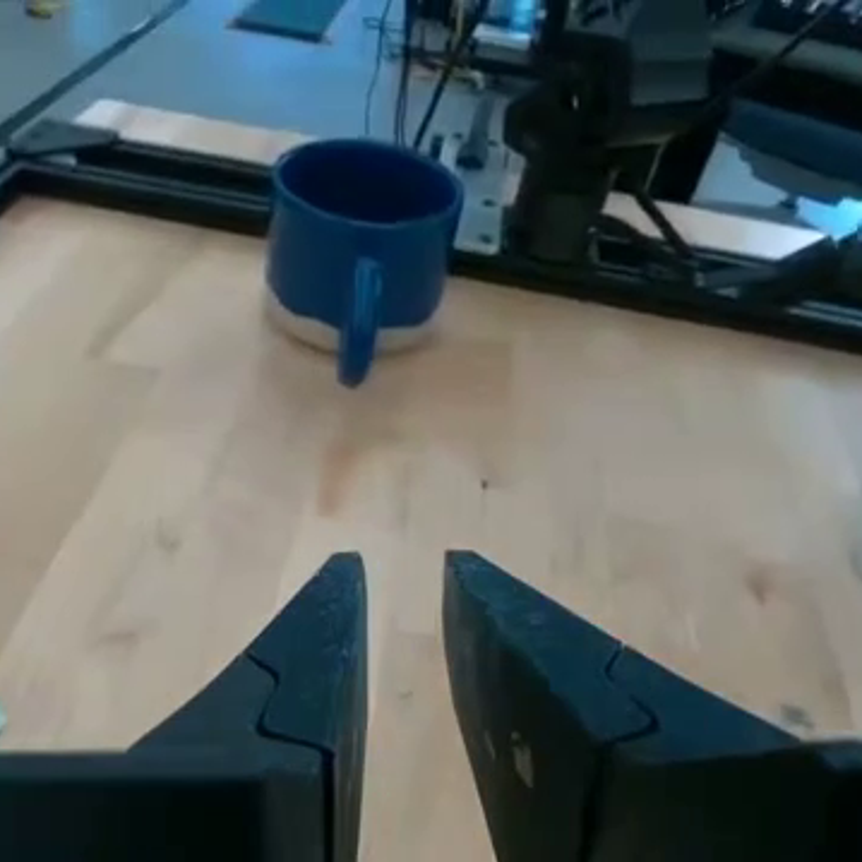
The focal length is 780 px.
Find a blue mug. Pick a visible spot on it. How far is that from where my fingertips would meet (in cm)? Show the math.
Where the fingertips would meet: at (397, 575), depth: about 11.0 cm
Blue mug: at (363, 195), depth: about 45.7 cm
Forward = object depth - fingertip depth = 45.7 - 11.0 = 34.7 cm
Right of the fingertips: about 1.2 cm
Down from the fingertips: about -16.3 cm
Straight-line distance = sqrt(forward^2 + right^2 + down^2) = sqrt(34.7^2 + 1.2^2 + (-16.3)^2) = 38.4 cm
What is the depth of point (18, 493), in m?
0.346
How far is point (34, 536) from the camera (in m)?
0.330
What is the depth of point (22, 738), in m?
0.267
